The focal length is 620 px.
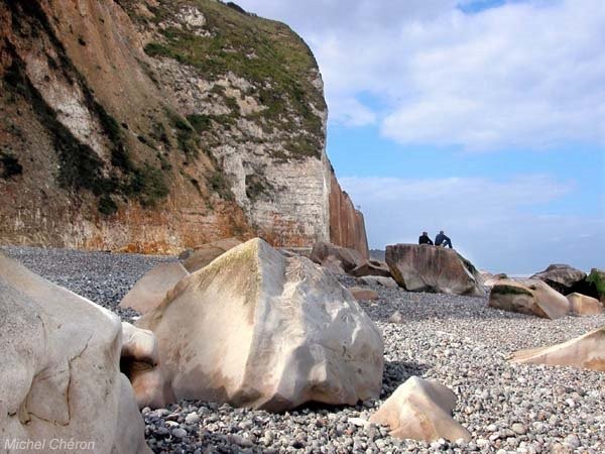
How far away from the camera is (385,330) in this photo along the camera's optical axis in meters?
7.59

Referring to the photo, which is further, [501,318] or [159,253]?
[159,253]

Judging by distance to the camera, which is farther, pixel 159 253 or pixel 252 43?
pixel 252 43

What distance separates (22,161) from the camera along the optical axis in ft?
65.8

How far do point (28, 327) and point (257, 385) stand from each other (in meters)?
2.05

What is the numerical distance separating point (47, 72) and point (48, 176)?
449 cm

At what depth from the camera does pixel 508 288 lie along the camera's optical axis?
12.0 m

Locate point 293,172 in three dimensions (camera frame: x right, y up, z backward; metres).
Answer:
(-0.47, 3.00, -33.97)

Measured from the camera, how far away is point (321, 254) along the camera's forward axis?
68.3 feet

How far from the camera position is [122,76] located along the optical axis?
2673 centimetres

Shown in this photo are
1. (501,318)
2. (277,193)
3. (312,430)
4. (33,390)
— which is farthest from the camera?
(277,193)

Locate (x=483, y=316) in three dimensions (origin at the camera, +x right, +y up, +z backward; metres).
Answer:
(3.06, -1.51, -10.52)

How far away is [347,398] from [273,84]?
111 ft

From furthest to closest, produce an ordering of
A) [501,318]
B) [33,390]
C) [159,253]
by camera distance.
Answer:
1. [159,253]
2. [501,318]
3. [33,390]

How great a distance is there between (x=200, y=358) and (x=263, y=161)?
29.8 meters

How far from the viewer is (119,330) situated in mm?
2629

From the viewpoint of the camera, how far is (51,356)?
2250 millimetres

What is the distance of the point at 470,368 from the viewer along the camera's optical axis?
5590mm

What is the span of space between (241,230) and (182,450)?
2573cm

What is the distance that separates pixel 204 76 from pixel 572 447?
108ft

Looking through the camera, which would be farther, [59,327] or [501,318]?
[501,318]

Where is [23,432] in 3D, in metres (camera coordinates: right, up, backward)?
(-0.92, -0.68, -2.05)

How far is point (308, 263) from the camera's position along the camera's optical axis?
511 cm
